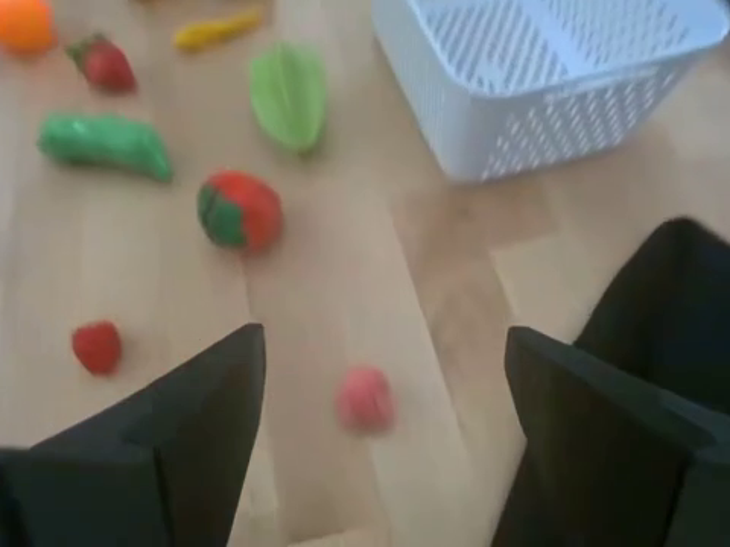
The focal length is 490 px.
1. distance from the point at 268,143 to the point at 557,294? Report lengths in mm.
About 204 mm, straight-line.
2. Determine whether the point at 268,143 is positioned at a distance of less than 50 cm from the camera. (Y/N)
Y.
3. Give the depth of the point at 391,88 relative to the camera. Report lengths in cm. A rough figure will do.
I'd say 35 cm.
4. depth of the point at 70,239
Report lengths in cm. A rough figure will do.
Its depth is about 30 cm.
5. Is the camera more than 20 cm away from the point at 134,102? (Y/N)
Y.
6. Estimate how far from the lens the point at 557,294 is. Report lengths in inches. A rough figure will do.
Roughly 11 in from the viewpoint.
